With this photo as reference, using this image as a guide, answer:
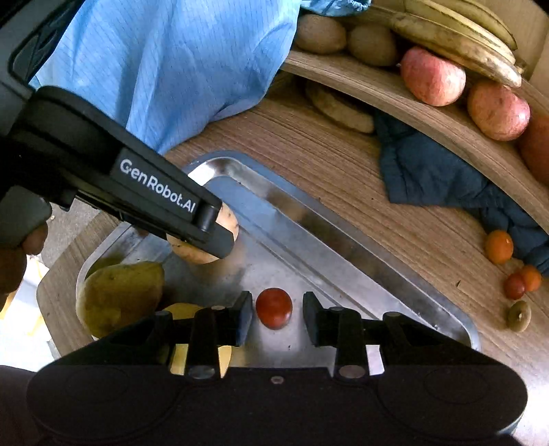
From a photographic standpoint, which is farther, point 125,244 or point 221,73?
point 221,73

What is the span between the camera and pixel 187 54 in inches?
7.99

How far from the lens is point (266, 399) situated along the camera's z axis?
4.7 cm

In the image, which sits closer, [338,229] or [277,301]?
[277,301]

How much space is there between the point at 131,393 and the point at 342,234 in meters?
0.171

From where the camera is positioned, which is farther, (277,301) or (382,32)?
(382,32)

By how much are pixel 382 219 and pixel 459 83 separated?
0.148 m

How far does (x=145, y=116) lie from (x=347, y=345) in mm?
238

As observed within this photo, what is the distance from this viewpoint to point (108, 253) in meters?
0.187

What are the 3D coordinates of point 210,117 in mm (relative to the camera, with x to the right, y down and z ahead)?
(-74, -130, 252)

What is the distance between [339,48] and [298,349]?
11.42 inches

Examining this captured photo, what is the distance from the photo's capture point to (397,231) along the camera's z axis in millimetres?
204

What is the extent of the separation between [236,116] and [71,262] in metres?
0.247

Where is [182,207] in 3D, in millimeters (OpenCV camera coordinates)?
(-34, -10, 86)

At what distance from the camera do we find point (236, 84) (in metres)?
0.239

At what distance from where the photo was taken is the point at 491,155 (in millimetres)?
161

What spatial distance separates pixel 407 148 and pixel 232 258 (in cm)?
18.2

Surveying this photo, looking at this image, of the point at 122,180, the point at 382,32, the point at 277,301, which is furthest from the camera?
the point at 382,32

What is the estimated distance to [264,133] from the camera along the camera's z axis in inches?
10.36

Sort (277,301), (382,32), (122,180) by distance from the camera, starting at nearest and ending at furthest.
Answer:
(122,180) → (277,301) → (382,32)

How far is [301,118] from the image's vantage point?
275 millimetres

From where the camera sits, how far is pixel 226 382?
0.052 m

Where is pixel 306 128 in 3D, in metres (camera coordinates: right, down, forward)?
(0.032, -0.119, 0.266)
